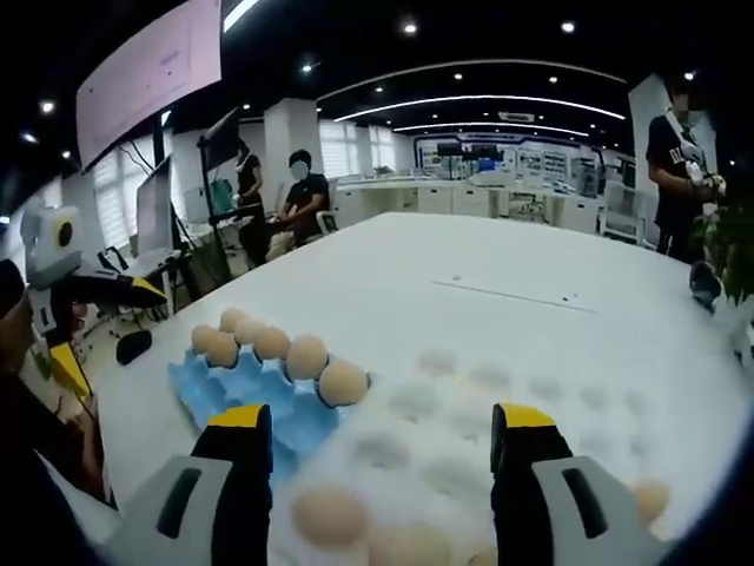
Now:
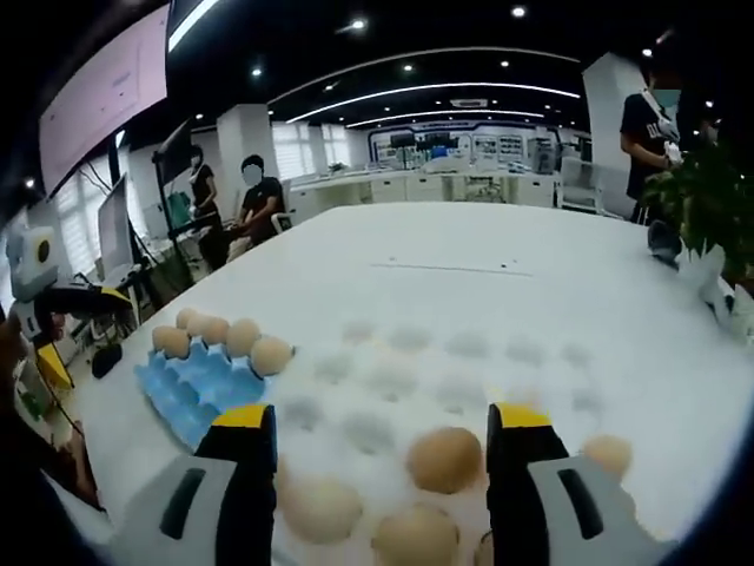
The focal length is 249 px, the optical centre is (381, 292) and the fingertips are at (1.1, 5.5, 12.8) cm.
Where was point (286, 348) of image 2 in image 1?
[359, 374]
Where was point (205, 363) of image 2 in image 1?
[258, 378]
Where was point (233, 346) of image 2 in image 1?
[295, 364]
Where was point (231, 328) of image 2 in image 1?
[293, 344]
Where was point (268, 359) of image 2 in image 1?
[338, 385]
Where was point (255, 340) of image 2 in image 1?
[324, 362]
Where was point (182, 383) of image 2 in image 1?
[230, 401]
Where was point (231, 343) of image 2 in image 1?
[292, 361]
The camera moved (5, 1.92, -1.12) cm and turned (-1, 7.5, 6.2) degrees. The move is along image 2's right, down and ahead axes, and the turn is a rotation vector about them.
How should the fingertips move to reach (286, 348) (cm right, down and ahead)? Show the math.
In image 1: (359, 374)
Lens distortion: too large to triangulate
Estimated depth ≈ 21.2 cm
Right of the camera ≈ -8.6 cm
Down from the camera ≈ 5.1 cm
From the fingertips = (right, down, depth) - fingertips = (-8.6, 5.1, 21.2) - (1.1, 5.5, 12.8) = (-9.7, -0.4, 8.4) cm
Between the fingers? no
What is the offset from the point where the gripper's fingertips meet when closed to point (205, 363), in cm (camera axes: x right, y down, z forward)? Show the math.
In image 1: (258, 378)
Lens distortion: too large to triangulate
Estimated depth ≈ 21.2 cm
Right of the camera ≈ -19.0 cm
Down from the camera ≈ 7.7 cm
From the fingertips = (right, down, depth) - fingertips = (-19.0, 7.7, 21.2) - (1.1, 5.5, 12.8) = (-20.1, 2.2, 8.4) cm
Between the fingers? no
